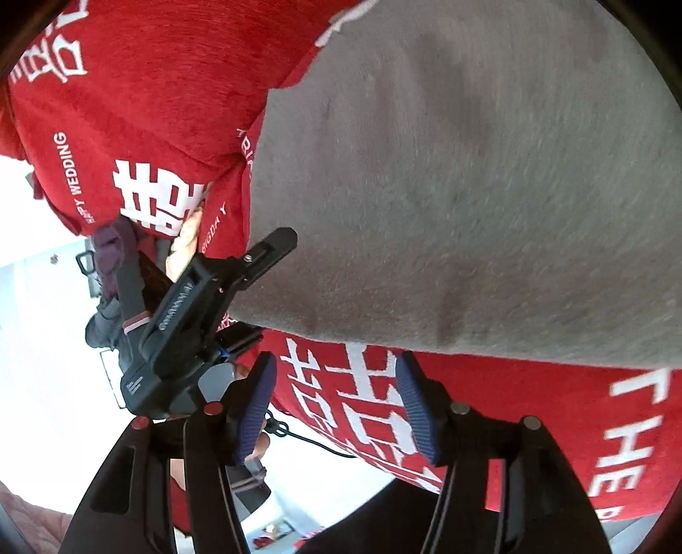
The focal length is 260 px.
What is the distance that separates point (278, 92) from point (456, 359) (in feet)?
1.010

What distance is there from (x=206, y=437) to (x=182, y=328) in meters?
0.086

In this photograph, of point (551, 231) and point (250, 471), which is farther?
point (250, 471)

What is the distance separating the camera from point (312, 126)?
0.645 feet

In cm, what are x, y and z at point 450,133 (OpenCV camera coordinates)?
(5.7, -7.7, 10.3)

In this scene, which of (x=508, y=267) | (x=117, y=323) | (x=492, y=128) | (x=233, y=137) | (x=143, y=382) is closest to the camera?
(x=492, y=128)

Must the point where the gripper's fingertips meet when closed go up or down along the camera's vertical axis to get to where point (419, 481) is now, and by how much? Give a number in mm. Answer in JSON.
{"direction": "down", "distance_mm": 153}

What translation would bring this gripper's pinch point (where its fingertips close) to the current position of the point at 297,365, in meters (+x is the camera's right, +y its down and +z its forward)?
(-0.045, 0.051, 0.170)

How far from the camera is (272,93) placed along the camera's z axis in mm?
228

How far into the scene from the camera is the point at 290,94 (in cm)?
22.5

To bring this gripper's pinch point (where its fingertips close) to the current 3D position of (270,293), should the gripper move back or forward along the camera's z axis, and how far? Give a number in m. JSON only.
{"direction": "forward", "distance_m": 0.096}

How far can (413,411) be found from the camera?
95 mm

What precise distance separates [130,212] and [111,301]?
29.0 centimetres

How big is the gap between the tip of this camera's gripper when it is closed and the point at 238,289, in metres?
0.075

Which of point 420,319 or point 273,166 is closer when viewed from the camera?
point 420,319

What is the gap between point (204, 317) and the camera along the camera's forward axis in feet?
0.475

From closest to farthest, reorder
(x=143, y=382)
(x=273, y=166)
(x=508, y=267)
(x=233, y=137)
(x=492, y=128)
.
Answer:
1. (x=492, y=128)
2. (x=508, y=267)
3. (x=143, y=382)
4. (x=273, y=166)
5. (x=233, y=137)

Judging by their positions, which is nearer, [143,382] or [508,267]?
[508,267]

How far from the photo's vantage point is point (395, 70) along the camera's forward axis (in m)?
0.116

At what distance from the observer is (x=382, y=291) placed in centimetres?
17.0

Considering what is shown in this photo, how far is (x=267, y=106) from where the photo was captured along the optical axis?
233 mm

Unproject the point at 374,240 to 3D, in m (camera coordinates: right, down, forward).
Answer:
(0.026, -0.032, 0.167)

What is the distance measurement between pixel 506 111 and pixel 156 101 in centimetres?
38.6

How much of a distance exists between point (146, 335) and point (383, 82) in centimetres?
21.5

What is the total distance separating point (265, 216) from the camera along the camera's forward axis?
244 millimetres

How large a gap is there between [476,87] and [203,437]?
174 millimetres

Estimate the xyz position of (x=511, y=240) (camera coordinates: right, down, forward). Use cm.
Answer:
(8.3, -2.3, 10.1)
